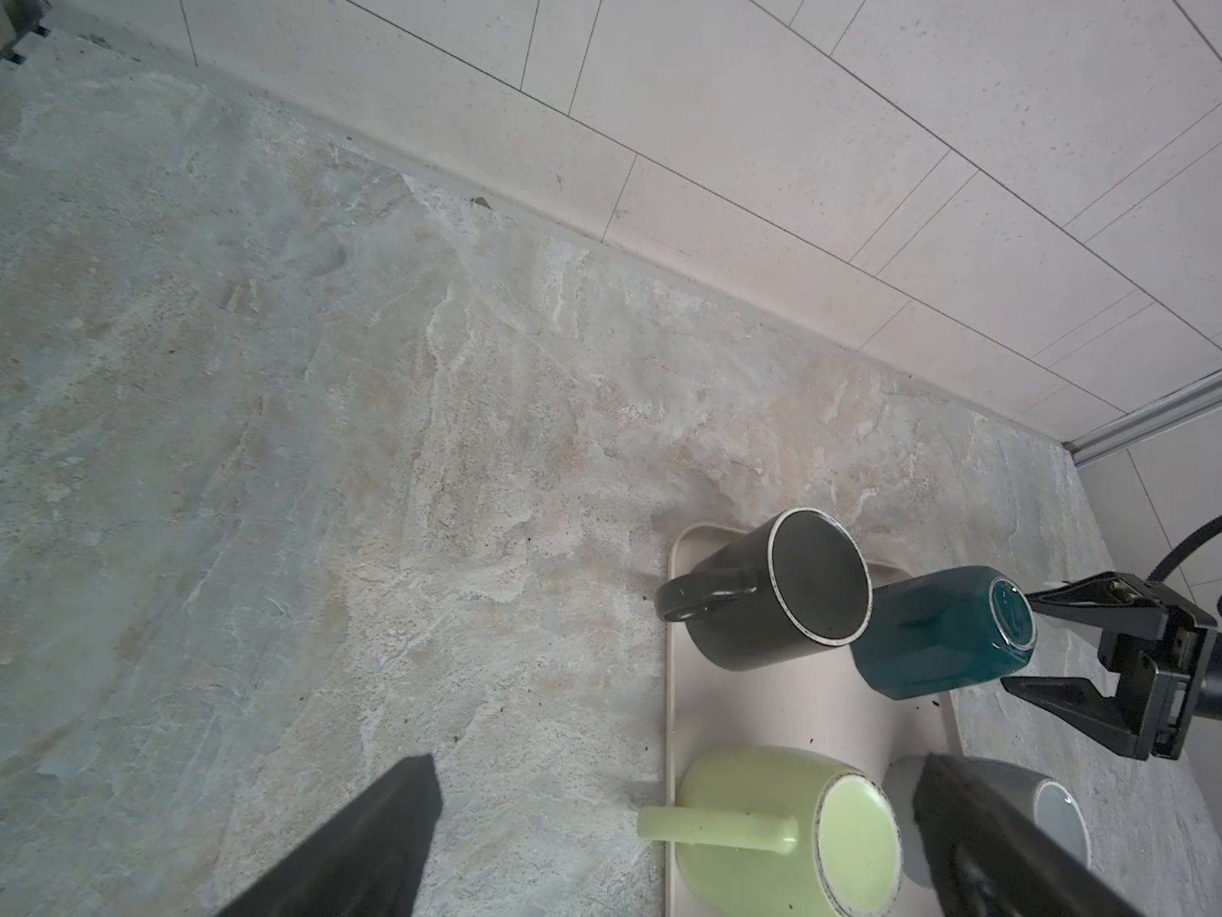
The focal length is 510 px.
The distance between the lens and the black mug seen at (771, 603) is 0.281 meters.
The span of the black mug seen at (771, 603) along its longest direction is 0.120 meters.
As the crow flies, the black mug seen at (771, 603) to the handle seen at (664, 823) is 0.116 meters.
